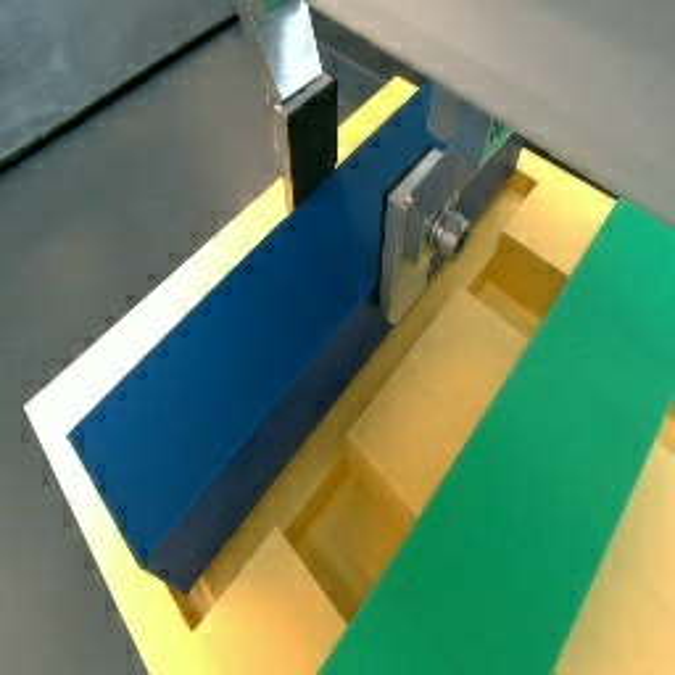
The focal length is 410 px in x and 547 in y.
At what distance from the camera does the surface at x=72, y=117 appear?
A) 9.0 cm
B) 17.4 cm
C) 4.7 cm
D) 33.6 cm
D
distance from camera to the surface at x=336, y=288?
A) 14.2 cm
B) 31.2 cm
A
please estimate depth for the surface at x=201, y=119
A) 70.3 cm
B) 33.0 cm
B
In terms of distance to the camera, which is greater: the surface at x=206, y=557 or the surface at x=594, y=193?
A) the surface at x=206, y=557
B) the surface at x=594, y=193
B
Could you estimate how far the surface at x=605, y=288 is from the camera?
A) 1.4 cm
B) 6.3 cm
C) 3.0 cm
D) 13.3 cm
D
Depth of the surface at x=349, y=541 from the viewer?
A) 15.2 cm
B) 28.6 cm
C) 8.0 cm
D) 54.0 cm
A
Distance between the surface at x=349, y=541 and the surface at x=201, y=119 please
A) 15.2 cm
B) 52.4 cm
C) 28.2 cm
C
